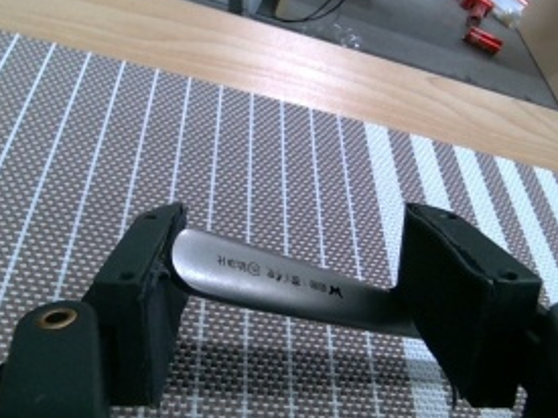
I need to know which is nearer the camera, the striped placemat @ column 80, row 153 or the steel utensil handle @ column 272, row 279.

steel utensil handle

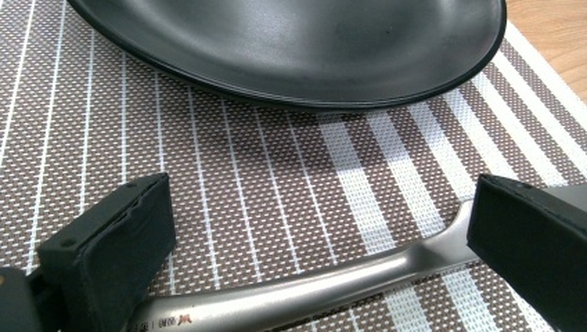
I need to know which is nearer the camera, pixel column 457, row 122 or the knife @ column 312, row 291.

knife @ column 312, row 291

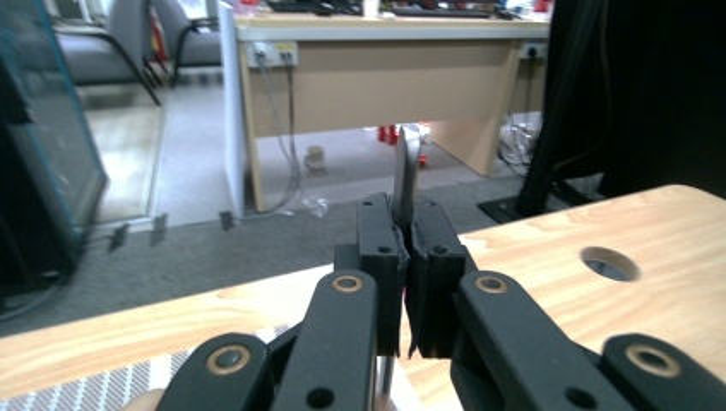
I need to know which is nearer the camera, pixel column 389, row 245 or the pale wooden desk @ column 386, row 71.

pixel column 389, row 245

